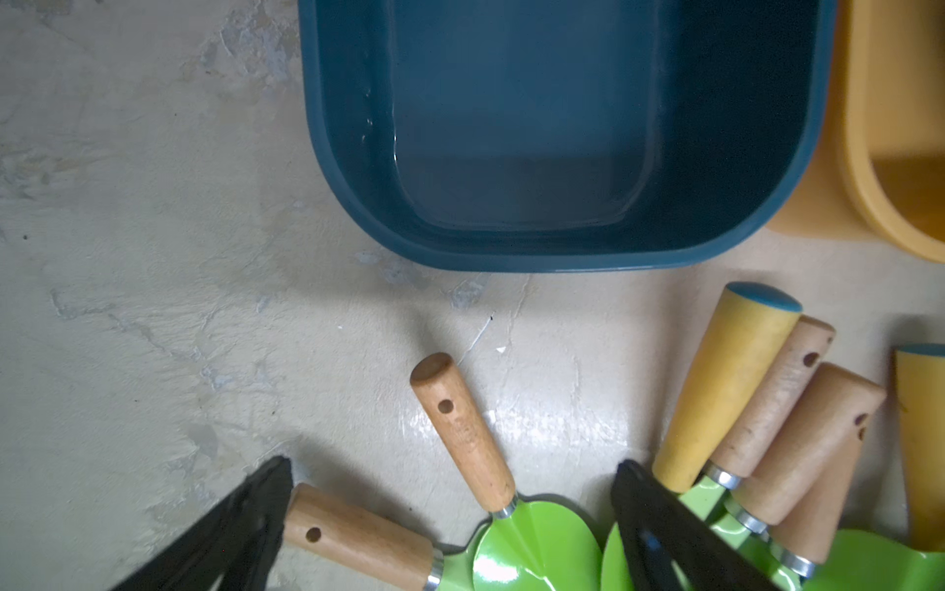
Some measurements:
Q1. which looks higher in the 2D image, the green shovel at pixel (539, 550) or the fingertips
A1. The fingertips

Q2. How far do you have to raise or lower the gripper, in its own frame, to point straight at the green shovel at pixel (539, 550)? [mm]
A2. 118 mm down

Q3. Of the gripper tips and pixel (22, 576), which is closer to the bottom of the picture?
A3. Pixel (22, 576)

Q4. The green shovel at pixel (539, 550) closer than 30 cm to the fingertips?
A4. Yes

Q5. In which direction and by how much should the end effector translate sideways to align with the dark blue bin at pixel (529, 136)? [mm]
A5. 34 mm right

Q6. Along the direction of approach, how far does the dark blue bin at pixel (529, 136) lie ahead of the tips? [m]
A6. 0.113 m

